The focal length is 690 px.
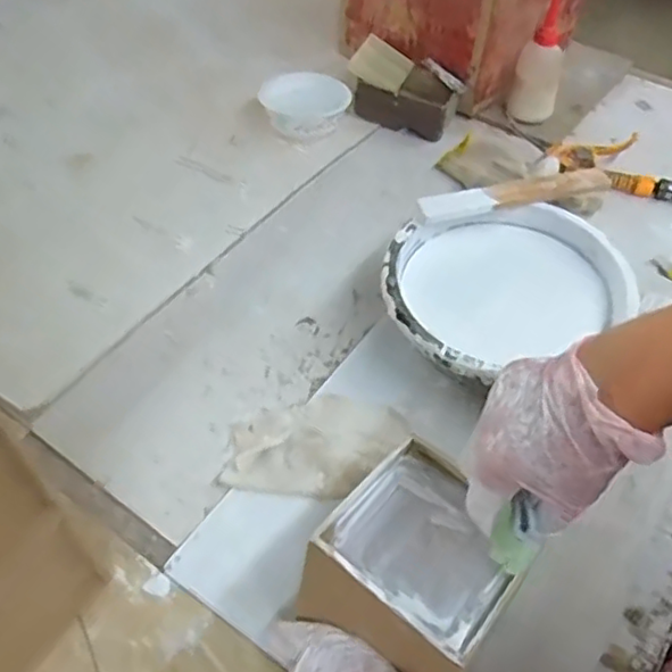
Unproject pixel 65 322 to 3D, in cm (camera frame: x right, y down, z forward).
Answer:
(-25.4, -1.3, 66.3)

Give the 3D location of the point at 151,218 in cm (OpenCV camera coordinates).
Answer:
(-20.0, -12.7, 75.6)

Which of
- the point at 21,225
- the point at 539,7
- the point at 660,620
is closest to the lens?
the point at 660,620

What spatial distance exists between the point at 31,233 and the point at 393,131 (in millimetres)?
456

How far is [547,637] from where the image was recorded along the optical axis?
19.86 inches

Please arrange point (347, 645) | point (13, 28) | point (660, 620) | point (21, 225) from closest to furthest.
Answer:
point (347, 645) → point (660, 620) → point (21, 225) → point (13, 28)

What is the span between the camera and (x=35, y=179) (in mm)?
790

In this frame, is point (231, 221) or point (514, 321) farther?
point (231, 221)

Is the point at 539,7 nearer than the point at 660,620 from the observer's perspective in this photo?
No

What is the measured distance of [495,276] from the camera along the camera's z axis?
0.65 metres

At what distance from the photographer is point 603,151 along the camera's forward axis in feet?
2.78

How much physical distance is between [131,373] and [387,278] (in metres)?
0.25

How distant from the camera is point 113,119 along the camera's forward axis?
879 mm

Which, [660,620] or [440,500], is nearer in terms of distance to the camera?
[440,500]

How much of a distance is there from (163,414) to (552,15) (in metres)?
0.67

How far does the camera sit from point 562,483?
359 millimetres

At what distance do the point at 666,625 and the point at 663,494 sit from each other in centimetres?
10.9

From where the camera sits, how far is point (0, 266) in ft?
2.24

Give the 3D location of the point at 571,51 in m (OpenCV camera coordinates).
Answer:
(0.356, -0.430, 1.016)

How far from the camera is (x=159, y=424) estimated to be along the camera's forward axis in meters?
0.62

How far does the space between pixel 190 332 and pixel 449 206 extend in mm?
280

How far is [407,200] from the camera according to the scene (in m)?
0.82

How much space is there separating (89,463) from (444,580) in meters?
0.33
